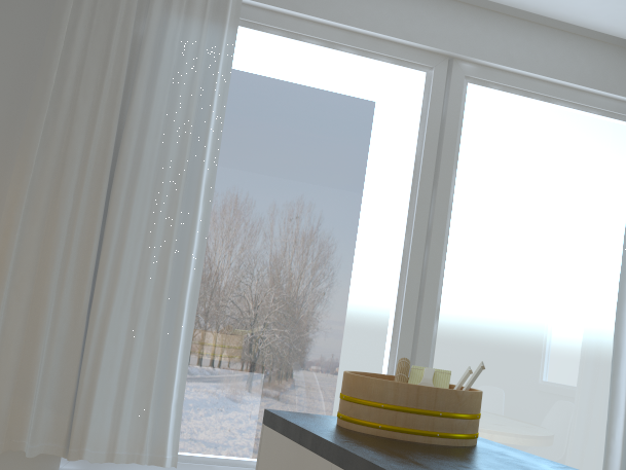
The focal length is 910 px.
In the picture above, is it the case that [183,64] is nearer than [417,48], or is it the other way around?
[183,64]

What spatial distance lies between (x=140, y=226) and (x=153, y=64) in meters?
0.63

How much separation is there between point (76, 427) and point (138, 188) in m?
0.88

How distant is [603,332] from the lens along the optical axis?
424 cm

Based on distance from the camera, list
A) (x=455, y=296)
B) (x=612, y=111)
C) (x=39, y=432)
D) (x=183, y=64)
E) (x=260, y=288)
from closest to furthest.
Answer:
1. (x=39, y=432)
2. (x=183, y=64)
3. (x=260, y=288)
4. (x=455, y=296)
5. (x=612, y=111)

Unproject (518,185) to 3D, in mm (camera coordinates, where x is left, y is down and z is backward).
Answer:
(-945, -227, -4137)

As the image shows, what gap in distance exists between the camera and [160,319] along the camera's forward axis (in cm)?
342

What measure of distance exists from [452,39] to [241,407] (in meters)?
1.82

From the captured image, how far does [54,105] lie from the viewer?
339 centimetres

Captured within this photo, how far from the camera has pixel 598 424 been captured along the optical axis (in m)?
4.20

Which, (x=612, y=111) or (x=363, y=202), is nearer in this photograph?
(x=363, y=202)

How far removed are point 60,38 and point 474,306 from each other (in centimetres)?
206

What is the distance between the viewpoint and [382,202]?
12.9 feet

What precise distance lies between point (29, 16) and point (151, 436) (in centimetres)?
163

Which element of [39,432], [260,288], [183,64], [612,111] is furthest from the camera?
[612,111]

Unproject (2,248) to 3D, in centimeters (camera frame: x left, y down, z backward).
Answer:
(110, 5, -330)

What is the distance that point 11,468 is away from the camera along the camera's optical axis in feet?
11.0

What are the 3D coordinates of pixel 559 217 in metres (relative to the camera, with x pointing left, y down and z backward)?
(-1.15, -0.08, -4.20)

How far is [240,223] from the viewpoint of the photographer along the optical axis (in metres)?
3.73

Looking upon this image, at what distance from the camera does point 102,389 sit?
332cm

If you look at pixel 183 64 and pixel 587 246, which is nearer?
pixel 183 64

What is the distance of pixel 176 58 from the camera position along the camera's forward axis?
3.53 meters

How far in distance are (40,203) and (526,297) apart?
2143 millimetres
